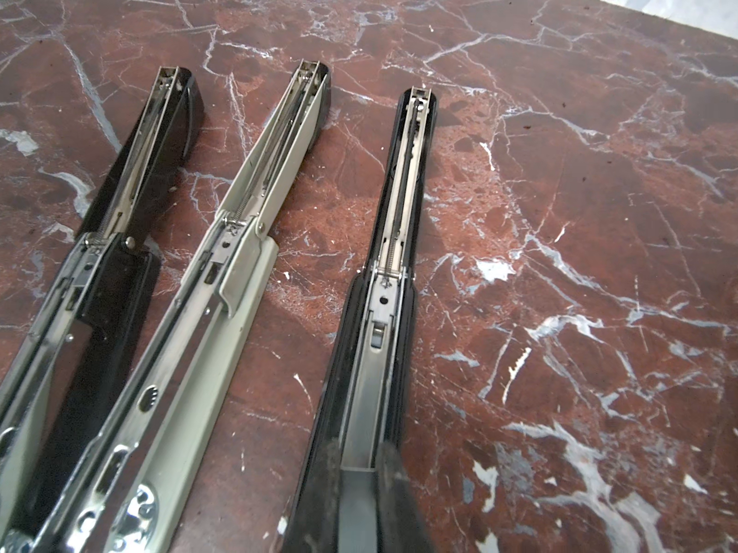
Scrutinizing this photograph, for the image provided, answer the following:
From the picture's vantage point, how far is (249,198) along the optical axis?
0.17 metres

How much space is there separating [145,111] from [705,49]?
48.5cm

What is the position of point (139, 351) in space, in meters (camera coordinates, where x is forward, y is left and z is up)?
(0.151, 0.116, -0.035)

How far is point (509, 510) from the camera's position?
132 millimetres

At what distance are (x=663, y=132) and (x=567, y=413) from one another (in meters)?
0.23

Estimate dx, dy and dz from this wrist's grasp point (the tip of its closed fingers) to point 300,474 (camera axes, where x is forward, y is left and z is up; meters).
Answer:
(0.033, 0.022, -0.026)

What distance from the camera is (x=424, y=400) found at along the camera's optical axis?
150mm

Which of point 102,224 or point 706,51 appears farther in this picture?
point 706,51

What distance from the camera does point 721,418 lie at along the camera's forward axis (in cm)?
15.5

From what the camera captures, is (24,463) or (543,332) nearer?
(24,463)

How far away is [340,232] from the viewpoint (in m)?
0.19

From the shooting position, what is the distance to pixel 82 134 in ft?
0.72

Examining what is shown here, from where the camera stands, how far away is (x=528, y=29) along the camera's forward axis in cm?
31.7

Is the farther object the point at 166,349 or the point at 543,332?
the point at 543,332

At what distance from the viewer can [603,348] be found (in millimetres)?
168

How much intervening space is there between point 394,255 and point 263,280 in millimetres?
72

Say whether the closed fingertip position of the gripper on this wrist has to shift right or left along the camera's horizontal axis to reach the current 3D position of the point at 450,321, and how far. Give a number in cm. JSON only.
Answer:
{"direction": "right", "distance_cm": 4.9}

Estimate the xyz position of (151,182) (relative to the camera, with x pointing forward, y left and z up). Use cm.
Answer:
(17.6, 12.7, 5.1)

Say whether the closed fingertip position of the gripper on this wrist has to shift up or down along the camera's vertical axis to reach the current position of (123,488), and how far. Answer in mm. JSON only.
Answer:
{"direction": "down", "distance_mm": 19}

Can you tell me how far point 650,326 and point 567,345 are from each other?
0.05 meters

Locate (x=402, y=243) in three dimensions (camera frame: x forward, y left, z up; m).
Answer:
(0.158, -0.016, 0.015)

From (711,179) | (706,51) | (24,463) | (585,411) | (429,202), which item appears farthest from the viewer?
(706,51)

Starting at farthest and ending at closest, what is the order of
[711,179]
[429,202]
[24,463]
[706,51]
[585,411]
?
[706,51]
[711,179]
[429,202]
[585,411]
[24,463]

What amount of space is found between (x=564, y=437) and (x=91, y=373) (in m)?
0.22

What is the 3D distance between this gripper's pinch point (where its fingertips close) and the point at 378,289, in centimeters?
6.7

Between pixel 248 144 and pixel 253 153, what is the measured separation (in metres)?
0.05

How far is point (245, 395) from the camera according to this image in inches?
5.74
